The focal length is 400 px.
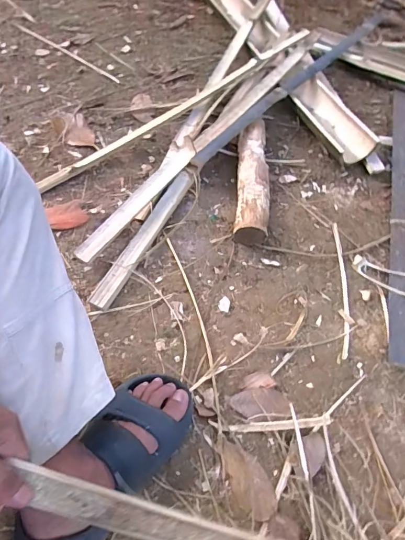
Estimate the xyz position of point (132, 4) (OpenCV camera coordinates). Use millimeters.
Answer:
(-207, -788, 1192)

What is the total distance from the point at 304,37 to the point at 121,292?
0.783 meters

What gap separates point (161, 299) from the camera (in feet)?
2.215

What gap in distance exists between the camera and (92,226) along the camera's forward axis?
2.407 feet

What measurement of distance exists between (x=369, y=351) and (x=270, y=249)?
0.243 m

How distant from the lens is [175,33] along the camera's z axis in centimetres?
113.1

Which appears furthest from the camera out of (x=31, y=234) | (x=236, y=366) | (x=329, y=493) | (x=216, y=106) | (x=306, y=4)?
(x=306, y=4)

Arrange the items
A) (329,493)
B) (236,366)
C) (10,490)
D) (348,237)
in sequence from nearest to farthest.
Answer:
(10,490) < (329,493) < (236,366) < (348,237)

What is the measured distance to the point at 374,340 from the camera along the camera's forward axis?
26.23 inches

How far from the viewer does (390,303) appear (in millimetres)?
697

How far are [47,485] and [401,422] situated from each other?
504 mm

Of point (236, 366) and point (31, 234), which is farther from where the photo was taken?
point (236, 366)

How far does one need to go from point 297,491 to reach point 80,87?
0.945 meters

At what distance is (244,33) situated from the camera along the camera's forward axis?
1025 millimetres

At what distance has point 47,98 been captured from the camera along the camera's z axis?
933mm

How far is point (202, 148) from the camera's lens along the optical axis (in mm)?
800

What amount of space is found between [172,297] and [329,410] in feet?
0.980

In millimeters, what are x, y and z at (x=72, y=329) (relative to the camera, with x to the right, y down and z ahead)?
(-146, 67, 452)

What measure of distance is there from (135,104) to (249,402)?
0.706m

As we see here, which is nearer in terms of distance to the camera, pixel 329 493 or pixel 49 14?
pixel 329 493

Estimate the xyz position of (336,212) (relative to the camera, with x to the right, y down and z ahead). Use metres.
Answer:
(0.269, -0.116, 0.809)

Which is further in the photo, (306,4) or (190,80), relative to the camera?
(306,4)

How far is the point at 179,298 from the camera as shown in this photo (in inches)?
26.76
